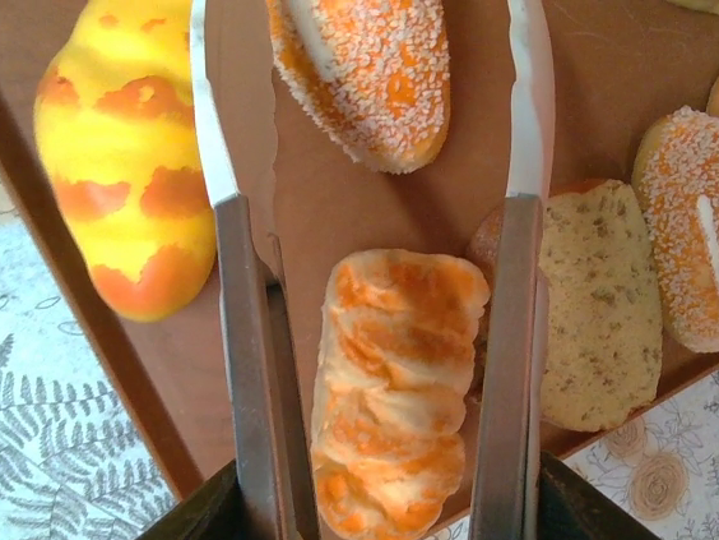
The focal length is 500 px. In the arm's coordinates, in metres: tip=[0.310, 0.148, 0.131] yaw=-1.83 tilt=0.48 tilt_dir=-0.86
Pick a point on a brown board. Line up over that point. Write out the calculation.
Brown board: pixel (635, 60)
Going straight down, the gripper lands at: (318, 381)
Gap right in the image ≈ 0.158 m
Gap up in the image ≈ 0.138 m
Image right, in the arm's axes = (cos(yaw), sin(yaw)) = (cos(-1.83), sin(-1.83)) = (-0.256, -0.967)
Image up, in the arm's axes = (-sin(yaw), cos(yaw)) = (0.967, -0.256)
Move = gap right × image right + gap up × image up = 0.158 × (-0.256, -0.967) + 0.138 × (0.967, -0.256) = (0.093, -0.188) m
Goal = tip + move = (0.310, 0.148) + (0.093, -0.188) = (0.403, -0.040) m
Distance to move = √(0.093² + (-0.188)²) = 0.210 m
Lined up before the move (within 0.02 m)? 0.210 ≥ 0.02, so no
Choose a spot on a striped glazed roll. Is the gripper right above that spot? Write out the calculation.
Striped glazed roll: pixel (114, 114)
Going straight down, the gripper lands at: (318, 381)
Gap right in the image ≈ -0.060 m
Gap up in the image ≈ 0.087 m
Image right, in the arm's axes = (cos(yaw), sin(yaw)) = (cos(-1.83), sin(-1.83)) = (-0.256, -0.967)
Image up, in the arm's axes = (-sin(yaw), cos(yaw)) = (0.967, -0.256)
Move = gap right × image right + gap up × image up = -0.060 × (-0.256, -0.967) + 0.087 × (0.967, -0.256) = (0.099, 0.036) m
Goal = tip + move = (0.310, 0.148) + (0.099, 0.036) = (0.409, 0.184) m
Distance to move = √(0.099² + 0.036²) = 0.105 m
Lined up (within 0.02 m)? 0.105 ≥ 0.02, so no
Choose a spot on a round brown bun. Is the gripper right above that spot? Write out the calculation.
Round brown bun: pixel (711, 194)
Going straight down, the gripper lands at: (318, 381)
Gap right in the image ≈ 0.161 m
Gap up in the image ≈ 0.069 m
Image right, in the arm's axes = (cos(yaw), sin(yaw)) = (cos(-1.83), sin(-1.83)) = (-0.256, -0.967)
Image up, in the arm's axes = (-sin(yaw), cos(yaw)) = (0.967, -0.256)
Move = gap right × image right + gap up × image up = 0.161 × (-0.256, -0.967) + 0.069 × (0.967, -0.256) = (0.026, -0.173) m
Goal = tip + move = (0.310, 0.148) + (0.026, -0.173) = (0.336, -0.025) m
Distance to move = √(0.026² + (-0.173)²) = 0.175 m
Lined up (within 0.02 m)? 0.175 ≥ 0.02, so no
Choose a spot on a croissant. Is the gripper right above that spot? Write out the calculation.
Croissant: pixel (402, 312)
Going straight down, the gripper lands at: (318, 381)
Gap right in the image ≈ 0.028 m
Gap up in the image ≈ 0.025 m
Image right, in the arm's axes = (cos(yaw), sin(yaw)) = (cos(-1.83), sin(-1.83)) = (-0.256, -0.967)
Image up, in the arm's axes = (-sin(yaw), cos(yaw)) = (0.967, -0.256)
Move = gap right × image right + gap up × image up = 0.028 × (-0.256, -0.967) + 0.025 × (0.967, -0.256) = (0.017, -0.033) m
Goal = tip + move = (0.310, 0.148) + (0.017, -0.033) = (0.327, 0.115) m
Distance to move = √(0.017² + (-0.033)²) = 0.037 m
Lined up (within 0.02 m)? 0.037 ≥ 0.02, so no
